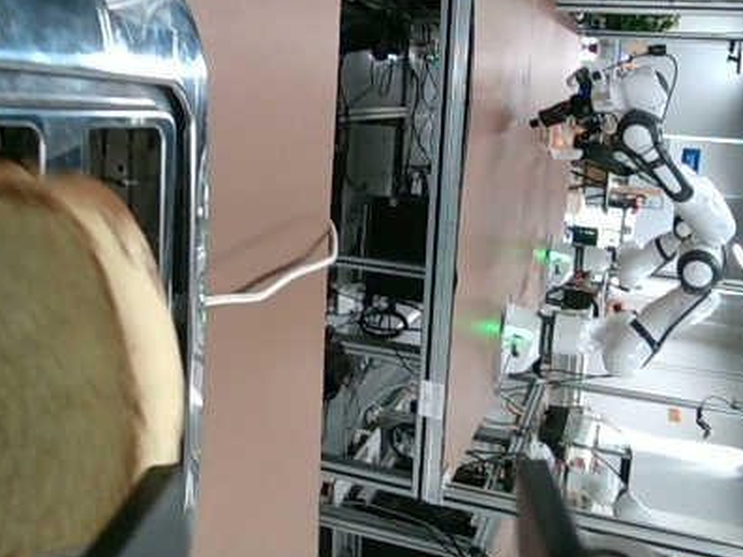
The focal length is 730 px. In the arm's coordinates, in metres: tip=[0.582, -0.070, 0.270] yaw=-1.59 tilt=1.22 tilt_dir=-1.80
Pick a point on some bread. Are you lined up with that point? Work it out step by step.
Bread: pixel (47, 349)
Where the gripper would land, going straight down: (165, 443)
Error right in the image ≈ -0.010 m
Error up in the image ≈ 0.027 m
Image right, in the arm's axes = (cos(yaw), sin(yaw)) = (cos(-1.59), sin(-1.59)) = (-0.019, -1.000)
Image up, in the arm's axes = (-sin(yaw), cos(yaw)) = (1.000, -0.019)
Move = error right × image right + error up × image up = -0.010 × (-0.019, -1.000) + 0.027 × (1.000, -0.019) = (0.027, 0.009) m
Goal = tip + move = (0.582, -0.070) + (0.027, 0.009) = (0.609, -0.061) m
Distance to move = √(0.027² + 0.009²) = 0.028 m
Lined up (within 0.02 m)? 0.028 ≥ 0.02, so no
